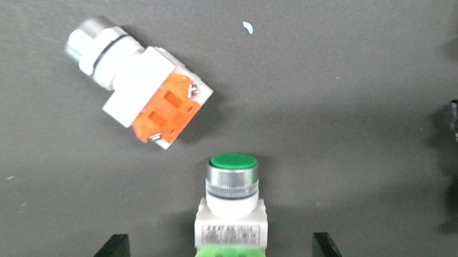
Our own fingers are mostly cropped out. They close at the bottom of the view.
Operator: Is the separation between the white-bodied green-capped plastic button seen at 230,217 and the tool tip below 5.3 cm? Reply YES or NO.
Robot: YES
